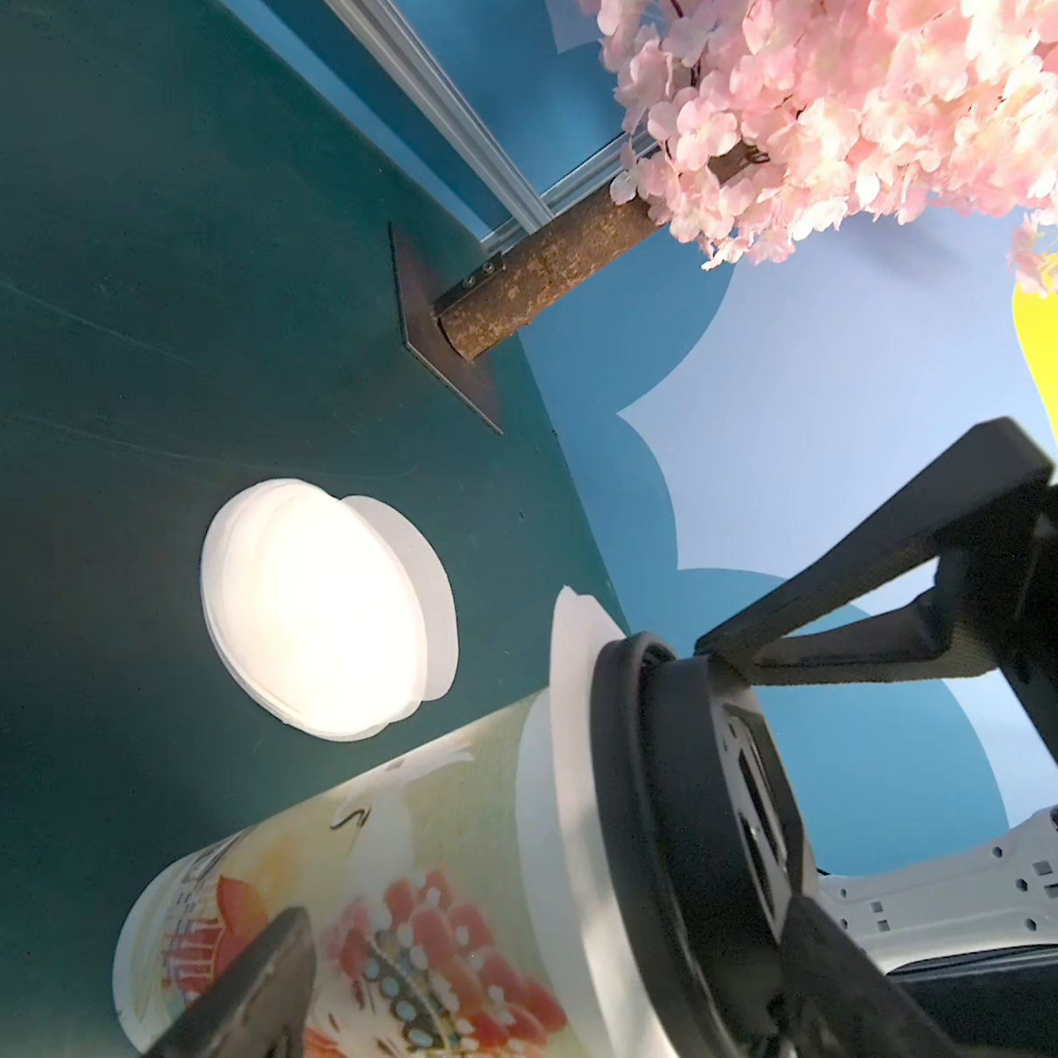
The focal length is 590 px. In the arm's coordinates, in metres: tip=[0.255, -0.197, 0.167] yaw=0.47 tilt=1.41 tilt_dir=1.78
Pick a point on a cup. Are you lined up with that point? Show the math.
Cup: pixel (373, 870)
Where the gripper would land if lowered straight down: (550, 899)
Error right in the image ≈ 0.003 m
Error up in the image ≈ 0.014 m
Image right, in the arm's axes = (cos(yaw), sin(yaw)) = (cos(0.47), sin(0.47)) = (0.892, 0.453)
Image up, in the arm's axes = (-sin(yaw), cos(yaw)) = (-0.453, 0.892)
Move = error right × image right + error up × image up = 0.003 × (0.892, 0.453) + 0.014 × (-0.453, 0.892) = (-0.004, 0.014) m
Goal = tip + move = (0.255, -0.197) + (-0.004, 0.014) = (0.251, -0.183) m
Distance to move = √((-0.004)² + 0.014²) = 0.015 m
Lined up (within 0.02 m)? 0.015 < 0.02, so yes
